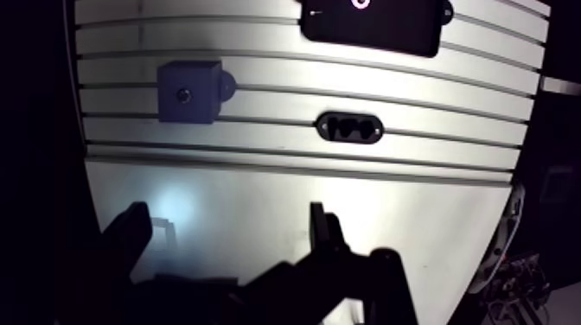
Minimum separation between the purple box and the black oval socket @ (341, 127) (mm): 127
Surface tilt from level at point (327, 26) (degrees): 4
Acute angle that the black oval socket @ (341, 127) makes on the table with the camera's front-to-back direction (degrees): 83
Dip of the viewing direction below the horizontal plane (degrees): 68
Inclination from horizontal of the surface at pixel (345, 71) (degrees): 0
